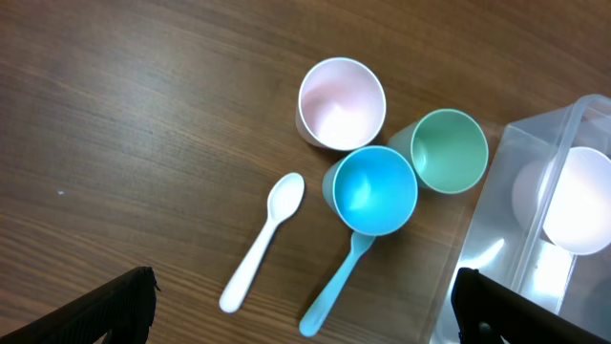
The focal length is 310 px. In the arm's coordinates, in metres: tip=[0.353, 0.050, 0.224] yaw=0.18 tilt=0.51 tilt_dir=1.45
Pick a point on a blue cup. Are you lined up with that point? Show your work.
Blue cup: at (369, 184)
Where the gripper would land: (268, 211)
Gap right in the picture ~ 0.109 m
Gap up in the picture ~ 0.029 m
Picture right, in the arm's axes = (cos(yaw), sin(yaw)) = (cos(0.18), sin(0.18)) = (0.984, 0.179)
Picture up, in the arm's axes = (-sin(yaw), cos(yaw)) = (-0.179, 0.984)
Move = gap right * picture right + gap up * picture up = 0.109 * (0.984, 0.179) + 0.029 * (-0.179, 0.984) = (0.102, 0.048) m
New position = tip + move = (0.353, 0.050) + (0.102, 0.048) = (0.455, 0.098) m
Distance to move = sqrt(0.102**2 + 0.048**2) = 0.113 m
Lined up (within 0.02 m)? 0.113 >= 0.02, so no
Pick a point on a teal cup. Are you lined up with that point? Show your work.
Teal cup: at (442, 143)
Where the gripper would land: (268, 211)
Gap right in the picture ~ 0.184 m
Gap up in the picture ~ 0.075 m
Picture right, in the arm's axes = (cos(yaw), sin(yaw)) = (cos(0.18), sin(0.18)) = (0.984, 0.179)
Picture up, in the arm's axes = (-sin(yaw), cos(yaw)) = (-0.179, 0.984)
Move = gap right * picture right + gap up * picture up = 0.184 * (0.984, 0.179) + 0.075 * (-0.179, 0.984) = (0.168, 0.107) m
New position = tip + move = (0.353, 0.050) + (0.168, 0.107) = (0.521, 0.157) m
Distance to move = sqrt(0.168**2 + 0.107**2) = 0.199 m
Lined up (within 0.02 m)? 0.199 >= 0.02, so no
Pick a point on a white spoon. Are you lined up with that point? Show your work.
White spoon: at (284, 197)
Where the gripper would land: (268, 211)
Gap right in the picture ~ 0.017 m
Gap up in the picture ~ 0.015 m
Picture right, in the arm's axes = (cos(yaw), sin(yaw)) = (cos(0.18), sin(0.18)) = (0.984, 0.179)
Picture up, in the arm's axes = (-sin(yaw), cos(yaw)) = (-0.179, 0.984)
Move = gap right * picture right + gap up * picture up = 0.017 * (0.984, 0.179) + 0.015 * (-0.179, 0.984) = (0.014, 0.018) m
New position = tip + move = (0.353, 0.050) + (0.014, 0.018) = (0.367, 0.068) m
Distance to move = sqrt(0.014**2 + 0.018**2) = 0.023 m
Lined up (within 0.02 m)? 0.023 >= 0.02, so no
